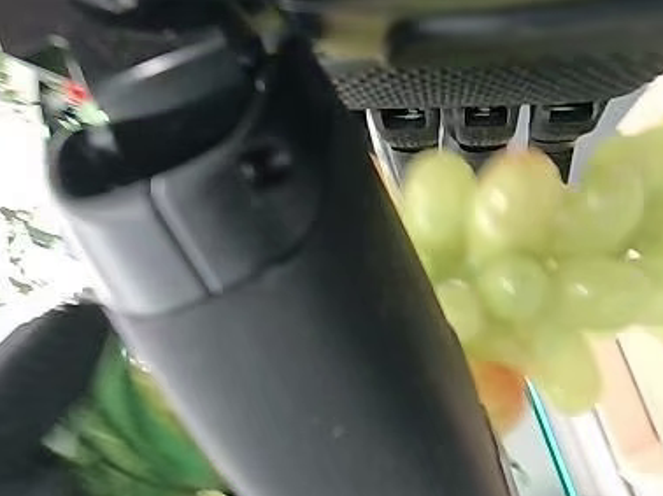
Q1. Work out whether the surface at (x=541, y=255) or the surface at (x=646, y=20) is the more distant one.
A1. The surface at (x=541, y=255).

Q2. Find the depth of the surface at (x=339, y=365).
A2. 0.070 m.

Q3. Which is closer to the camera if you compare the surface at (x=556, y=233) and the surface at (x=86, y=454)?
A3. The surface at (x=556, y=233).

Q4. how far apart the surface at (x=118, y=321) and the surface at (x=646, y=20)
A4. 0.071 m.

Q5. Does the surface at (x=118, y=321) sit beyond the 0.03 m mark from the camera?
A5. Yep.

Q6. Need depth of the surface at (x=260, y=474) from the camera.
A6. 0.077 m.

